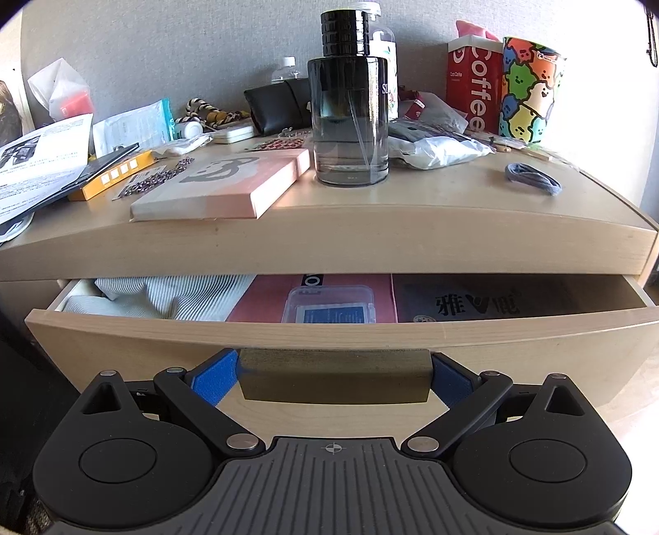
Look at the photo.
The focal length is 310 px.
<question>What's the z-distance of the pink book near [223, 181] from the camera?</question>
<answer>16.3 centimetres</answer>
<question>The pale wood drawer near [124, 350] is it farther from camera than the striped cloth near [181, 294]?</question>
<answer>No</answer>
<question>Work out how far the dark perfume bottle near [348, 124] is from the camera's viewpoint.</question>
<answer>16.6 centimetres</answer>
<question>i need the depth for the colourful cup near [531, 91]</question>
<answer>25.6 centimetres</answer>
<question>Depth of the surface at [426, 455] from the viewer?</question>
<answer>5.6 centimetres</answer>
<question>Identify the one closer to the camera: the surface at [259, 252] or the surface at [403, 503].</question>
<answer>The surface at [403, 503]</answer>
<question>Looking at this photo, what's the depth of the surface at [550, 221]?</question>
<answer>15.9 centimetres</answer>
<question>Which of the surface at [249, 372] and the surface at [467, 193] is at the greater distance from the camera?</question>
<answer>The surface at [467, 193]</answer>
